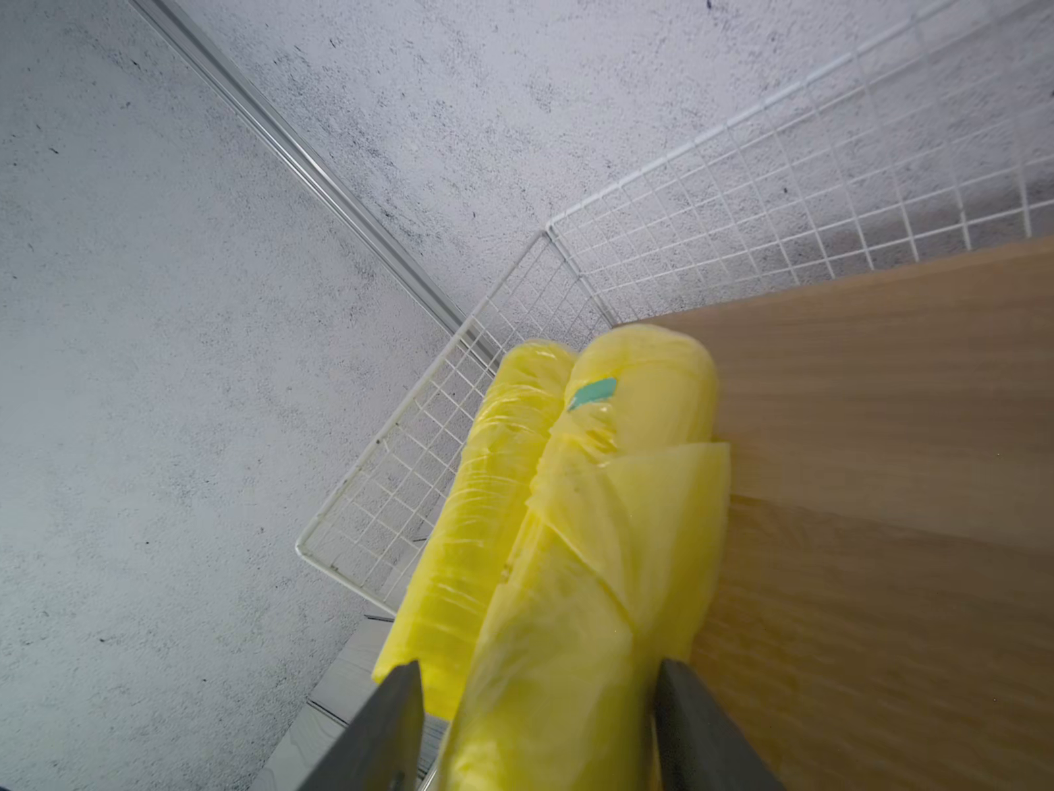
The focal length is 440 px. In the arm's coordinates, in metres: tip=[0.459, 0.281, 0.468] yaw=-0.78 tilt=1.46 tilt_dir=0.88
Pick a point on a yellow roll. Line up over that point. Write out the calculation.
Yellow roll: at (438, 621)
Going straight down, the gripper lands at: (544, 673)
Gap right in the image: about -0.040 m
Gap up in the image: about 0.026 m
Image right, in the arm's axes = (cos(yaw), sin(yaw)) = (cos(-0.78), sin(-0.78)) = (0.711, -0.703)
Image up, in the arm's axes = (-sin(yaw), cos(yaw)) = (0.703, 0.711)
Move = gap right * image right + gap up * image up = -0.040 * (0.711, -0.703) + 0.026 * (0.703, 0.711) = (-0.010, 0.047) m
New position = tip + move = (0.459, 0.281) + (-0.010, 0.047) = (0.449, 0.328) m
Length of the move = sqrt((-0.010)^2 + 0.047^2) = 0.048 m
Lined up already (within 0.02 m)? 0.048 >= 0.02, so no
